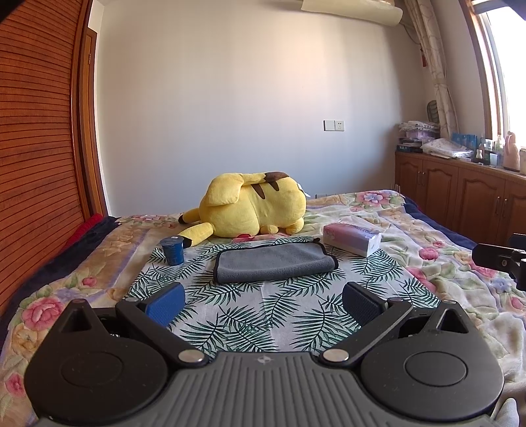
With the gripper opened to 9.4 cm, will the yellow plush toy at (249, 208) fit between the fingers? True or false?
False.
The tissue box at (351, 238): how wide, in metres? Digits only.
0.078
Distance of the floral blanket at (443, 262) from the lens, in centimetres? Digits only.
57.4
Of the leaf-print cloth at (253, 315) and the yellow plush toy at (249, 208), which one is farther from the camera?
yellow plush toy
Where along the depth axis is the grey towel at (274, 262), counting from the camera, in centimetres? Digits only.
61.9
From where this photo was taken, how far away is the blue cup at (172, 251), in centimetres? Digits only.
62.6
